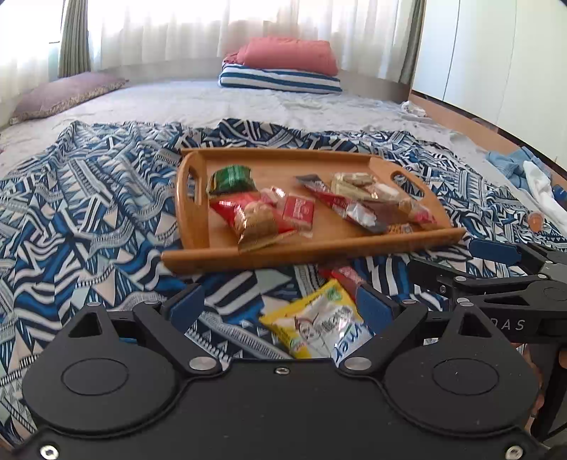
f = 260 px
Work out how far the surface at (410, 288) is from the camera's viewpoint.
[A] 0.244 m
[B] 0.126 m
A

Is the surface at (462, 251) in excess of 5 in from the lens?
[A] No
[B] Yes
B

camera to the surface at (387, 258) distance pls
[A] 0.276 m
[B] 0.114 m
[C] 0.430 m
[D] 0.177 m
A

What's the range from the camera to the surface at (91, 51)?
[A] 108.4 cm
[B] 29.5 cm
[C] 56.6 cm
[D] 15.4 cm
A

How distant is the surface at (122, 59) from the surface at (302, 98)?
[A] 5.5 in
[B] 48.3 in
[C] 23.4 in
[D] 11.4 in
B

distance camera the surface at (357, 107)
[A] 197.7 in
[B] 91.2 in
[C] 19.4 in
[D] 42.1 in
D

